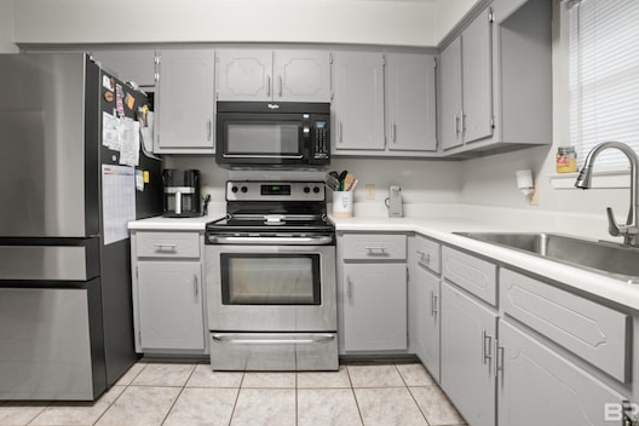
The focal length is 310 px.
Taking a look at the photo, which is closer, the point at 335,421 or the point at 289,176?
the point at 335,421

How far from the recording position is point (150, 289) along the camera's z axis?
1947 mm

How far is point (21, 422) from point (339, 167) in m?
2.44

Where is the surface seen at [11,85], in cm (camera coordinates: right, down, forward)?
(-153, -64, 140)

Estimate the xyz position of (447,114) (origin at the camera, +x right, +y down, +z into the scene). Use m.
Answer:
(0.90, -0.71, 2.25)

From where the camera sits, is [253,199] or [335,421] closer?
[335,421]

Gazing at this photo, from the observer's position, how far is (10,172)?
144cm

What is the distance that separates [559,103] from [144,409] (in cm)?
269

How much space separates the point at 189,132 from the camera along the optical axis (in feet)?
7.28

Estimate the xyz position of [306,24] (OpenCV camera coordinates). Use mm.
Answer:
(-103, -1406, 2242)

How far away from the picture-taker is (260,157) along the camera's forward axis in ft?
6.98

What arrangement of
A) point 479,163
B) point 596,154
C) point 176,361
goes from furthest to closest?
point 479,163 > point 176,361 > point 596,154

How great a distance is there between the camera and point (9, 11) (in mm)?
2055

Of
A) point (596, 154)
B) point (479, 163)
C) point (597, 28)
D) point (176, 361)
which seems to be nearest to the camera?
point (596, 154)

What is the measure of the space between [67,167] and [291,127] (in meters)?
1.31

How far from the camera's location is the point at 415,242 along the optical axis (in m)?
1.96

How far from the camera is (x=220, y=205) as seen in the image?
2.55m

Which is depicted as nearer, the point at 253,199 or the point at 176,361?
the point at 176,361

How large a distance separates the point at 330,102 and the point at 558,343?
1.90m

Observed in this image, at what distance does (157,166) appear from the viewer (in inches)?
91.9

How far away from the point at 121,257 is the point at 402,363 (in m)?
1.90

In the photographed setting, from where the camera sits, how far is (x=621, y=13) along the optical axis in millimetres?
1418

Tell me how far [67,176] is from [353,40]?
205cm
